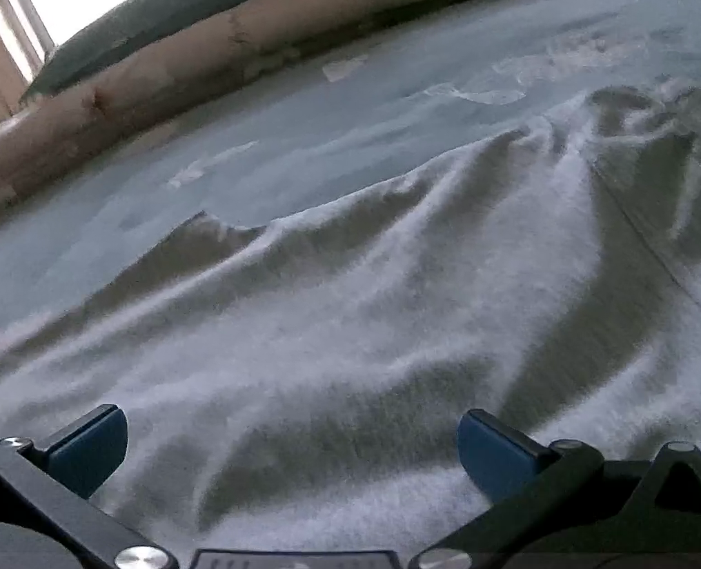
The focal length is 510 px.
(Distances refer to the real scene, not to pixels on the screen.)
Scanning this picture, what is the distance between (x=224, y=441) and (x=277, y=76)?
78.9 centimetres

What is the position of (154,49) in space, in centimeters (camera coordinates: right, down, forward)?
(-38.0, -47.4, 90.0)

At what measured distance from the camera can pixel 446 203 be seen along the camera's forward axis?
23.7 centimetres

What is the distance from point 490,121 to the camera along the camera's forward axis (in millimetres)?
346

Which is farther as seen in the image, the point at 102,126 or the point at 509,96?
the point at 102,126

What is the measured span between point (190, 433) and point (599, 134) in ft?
0.676

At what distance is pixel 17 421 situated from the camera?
0.239 m

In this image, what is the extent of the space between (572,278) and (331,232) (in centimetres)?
13.2

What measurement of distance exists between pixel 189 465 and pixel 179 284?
0.494 feet

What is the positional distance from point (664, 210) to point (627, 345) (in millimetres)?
56

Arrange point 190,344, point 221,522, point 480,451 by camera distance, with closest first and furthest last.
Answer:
point 480,451
point 221,522
point 190,344

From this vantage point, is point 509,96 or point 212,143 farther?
point 212,143

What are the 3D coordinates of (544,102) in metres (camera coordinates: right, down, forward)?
(0.144, -0.131, 0.341)

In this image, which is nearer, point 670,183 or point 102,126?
point 670,183

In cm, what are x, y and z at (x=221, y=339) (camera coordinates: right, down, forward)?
(-6.1, 2.6, 23.7)

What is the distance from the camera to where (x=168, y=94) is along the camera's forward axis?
920 millimetres

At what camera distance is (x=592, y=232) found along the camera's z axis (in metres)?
0.178

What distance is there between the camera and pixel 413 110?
0.426 meters

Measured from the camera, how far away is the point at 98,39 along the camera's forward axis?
0.937m

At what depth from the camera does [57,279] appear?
0.443 meters

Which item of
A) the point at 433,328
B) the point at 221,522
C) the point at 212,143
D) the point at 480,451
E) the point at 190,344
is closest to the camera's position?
the point at 480,451

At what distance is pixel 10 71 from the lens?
207.1 cm
